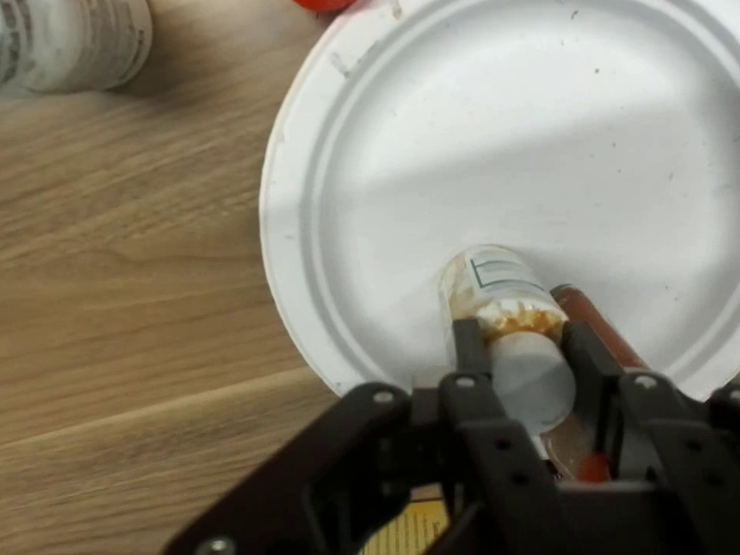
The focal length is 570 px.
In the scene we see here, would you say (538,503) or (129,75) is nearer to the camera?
(538,503)

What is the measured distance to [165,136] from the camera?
0.746 feet

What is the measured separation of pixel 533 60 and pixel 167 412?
22.3cm

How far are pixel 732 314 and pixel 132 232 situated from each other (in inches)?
9.94

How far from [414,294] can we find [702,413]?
0.140m

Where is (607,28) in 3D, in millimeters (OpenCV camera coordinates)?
(85, -90, 196)

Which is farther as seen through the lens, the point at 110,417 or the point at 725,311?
the point at 110,417

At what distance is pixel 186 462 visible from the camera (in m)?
0.287

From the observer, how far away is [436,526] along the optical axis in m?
0.272

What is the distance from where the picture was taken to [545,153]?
8.64 inches

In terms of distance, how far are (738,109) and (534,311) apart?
118 millimetres

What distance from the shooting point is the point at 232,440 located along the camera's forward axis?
28.0cm

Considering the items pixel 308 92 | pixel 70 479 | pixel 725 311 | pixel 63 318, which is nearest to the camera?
pixel 308 92

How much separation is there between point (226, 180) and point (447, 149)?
0.089 meters

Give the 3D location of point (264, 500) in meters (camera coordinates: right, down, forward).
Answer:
(-0.017, 0.036, 0.092)

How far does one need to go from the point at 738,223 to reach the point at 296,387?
203 millimetres

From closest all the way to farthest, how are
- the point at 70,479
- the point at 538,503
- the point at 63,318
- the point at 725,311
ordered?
the point at 538,503, the point at 725,311, the point at 63,318, the point at 70,479

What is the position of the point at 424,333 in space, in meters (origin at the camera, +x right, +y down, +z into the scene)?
(0.025, 0.025, 0.251)

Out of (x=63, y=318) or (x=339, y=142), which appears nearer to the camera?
(x=339, y=142)

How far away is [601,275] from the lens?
0.779ft

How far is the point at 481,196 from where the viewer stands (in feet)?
0.747

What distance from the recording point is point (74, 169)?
0.234m

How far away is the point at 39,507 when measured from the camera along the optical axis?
30.0 centimetres
